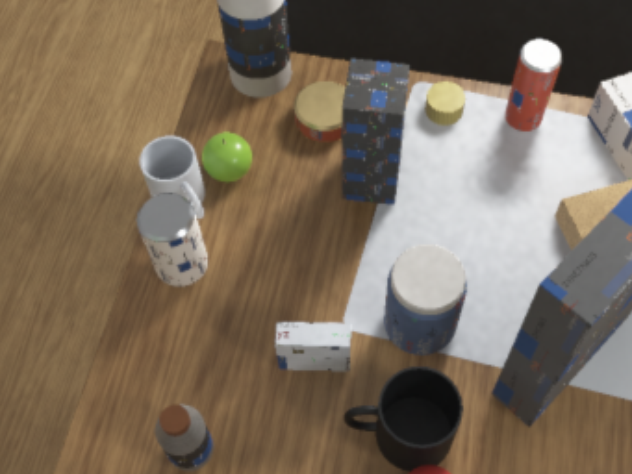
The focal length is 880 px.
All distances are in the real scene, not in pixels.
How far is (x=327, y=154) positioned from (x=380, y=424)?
41.8 centimetres

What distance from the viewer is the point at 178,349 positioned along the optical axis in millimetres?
1062

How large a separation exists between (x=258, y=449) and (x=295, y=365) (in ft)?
0.342

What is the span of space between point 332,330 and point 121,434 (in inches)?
10.68

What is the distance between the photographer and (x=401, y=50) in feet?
5.320

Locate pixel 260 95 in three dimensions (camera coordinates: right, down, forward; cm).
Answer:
(-7.8, -20.0, 124.4)

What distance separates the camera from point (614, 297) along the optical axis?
0.756 m

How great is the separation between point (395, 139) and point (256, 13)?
0.815ft

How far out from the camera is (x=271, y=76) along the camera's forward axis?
3.986 ft

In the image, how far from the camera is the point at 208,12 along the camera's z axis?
7.842 feet

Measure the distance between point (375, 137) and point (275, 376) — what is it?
1.006ft

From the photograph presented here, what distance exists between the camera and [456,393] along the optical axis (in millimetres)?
923

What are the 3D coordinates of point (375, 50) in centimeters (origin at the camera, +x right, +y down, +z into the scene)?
(11.1, -34.8, 163.7)

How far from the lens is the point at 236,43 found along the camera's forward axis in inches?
45.66

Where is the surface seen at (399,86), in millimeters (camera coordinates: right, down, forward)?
(96, -174, 1004)

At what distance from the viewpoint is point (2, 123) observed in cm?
222.3

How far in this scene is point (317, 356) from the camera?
1003 mm
